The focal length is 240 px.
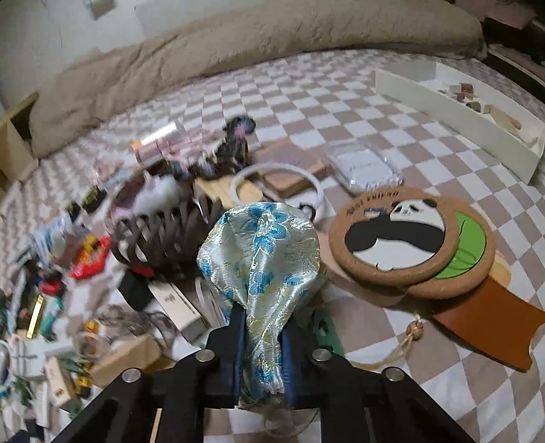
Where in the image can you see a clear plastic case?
(365, 167)

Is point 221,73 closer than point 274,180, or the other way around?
point 274,180

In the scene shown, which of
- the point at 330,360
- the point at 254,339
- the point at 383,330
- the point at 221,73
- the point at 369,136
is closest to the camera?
the point at 330,360

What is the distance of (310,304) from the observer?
15.7 centimetres

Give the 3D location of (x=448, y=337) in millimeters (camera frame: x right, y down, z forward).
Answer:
(121, 73, 116)

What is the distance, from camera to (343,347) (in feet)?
0.432

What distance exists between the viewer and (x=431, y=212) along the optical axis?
0.477 ft

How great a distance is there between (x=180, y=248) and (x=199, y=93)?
1.687ft

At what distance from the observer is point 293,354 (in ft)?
0.250

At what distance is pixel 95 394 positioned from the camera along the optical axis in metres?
0.121

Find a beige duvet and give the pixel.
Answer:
(260, 31)

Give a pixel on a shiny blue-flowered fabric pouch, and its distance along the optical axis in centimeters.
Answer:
(264, 253), 10.3 centimeters

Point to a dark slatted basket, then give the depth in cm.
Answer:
(159,238), 15.7 cm

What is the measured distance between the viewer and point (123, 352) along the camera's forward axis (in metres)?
0.115

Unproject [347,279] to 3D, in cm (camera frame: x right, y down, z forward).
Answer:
(5.0, 3.7, 15.1)

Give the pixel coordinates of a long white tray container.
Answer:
(462, 117)

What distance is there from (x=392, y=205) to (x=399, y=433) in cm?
15.8

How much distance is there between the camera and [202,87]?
55.0cm

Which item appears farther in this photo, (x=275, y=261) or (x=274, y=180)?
(x=274, y=180)

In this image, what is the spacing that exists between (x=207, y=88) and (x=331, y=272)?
1.851 feet

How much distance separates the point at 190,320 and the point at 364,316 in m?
0.116

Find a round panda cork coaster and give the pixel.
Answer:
[396,234]

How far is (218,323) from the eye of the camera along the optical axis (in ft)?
0.474
